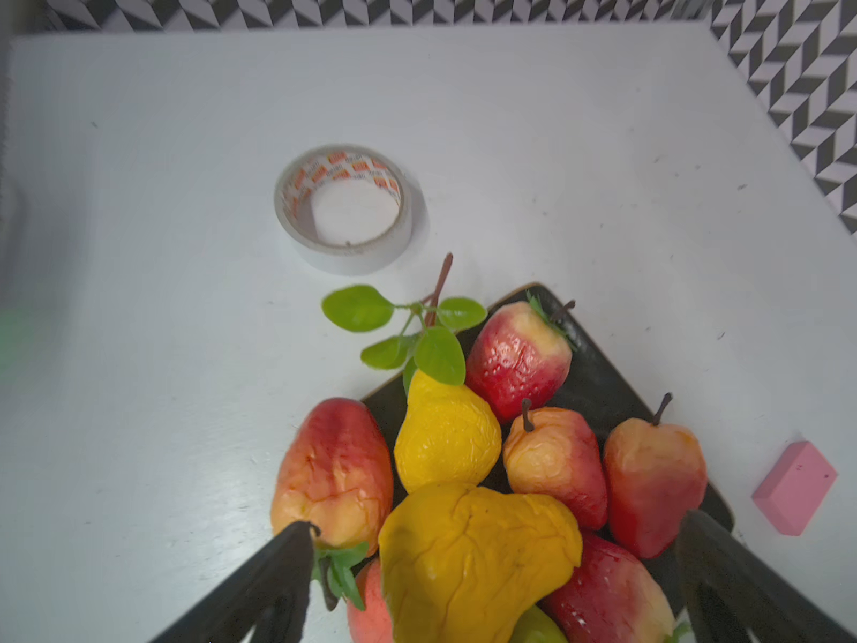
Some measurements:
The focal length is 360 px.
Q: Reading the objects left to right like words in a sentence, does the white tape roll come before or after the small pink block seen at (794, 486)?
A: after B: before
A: B
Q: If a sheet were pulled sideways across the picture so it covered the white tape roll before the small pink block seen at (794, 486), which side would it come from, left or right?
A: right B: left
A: B
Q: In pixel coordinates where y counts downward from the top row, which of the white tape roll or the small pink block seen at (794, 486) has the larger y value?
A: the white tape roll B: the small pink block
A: B
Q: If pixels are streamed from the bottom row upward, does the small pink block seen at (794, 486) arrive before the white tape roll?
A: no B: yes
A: B
